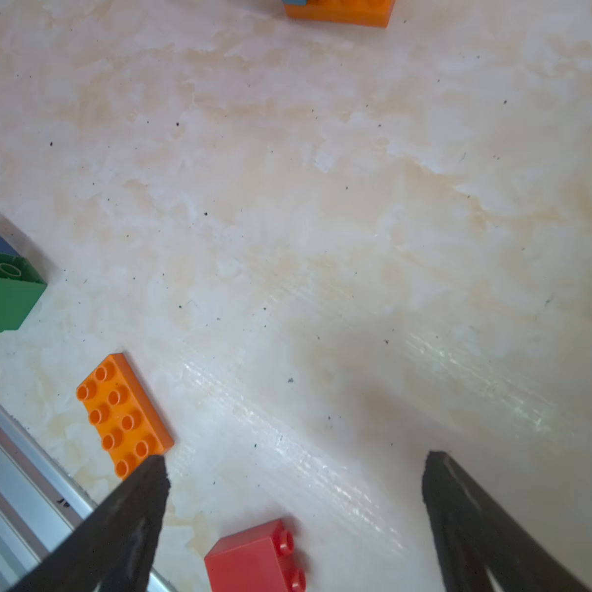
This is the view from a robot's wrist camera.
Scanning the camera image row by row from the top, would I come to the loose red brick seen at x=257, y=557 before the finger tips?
No.
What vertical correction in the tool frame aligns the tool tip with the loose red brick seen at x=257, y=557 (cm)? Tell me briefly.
You'd move 8.9 cm down.
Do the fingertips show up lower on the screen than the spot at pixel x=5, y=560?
No.
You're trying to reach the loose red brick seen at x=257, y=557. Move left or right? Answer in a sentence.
To bring the tool in line with the loose red brick seen at x=257, y=557, nudge it left.
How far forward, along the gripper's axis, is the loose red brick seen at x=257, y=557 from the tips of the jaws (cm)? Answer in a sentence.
The gripper's remaining advance to be level with the loose red brick seen at x=257, y=557 is 2.4 cm.
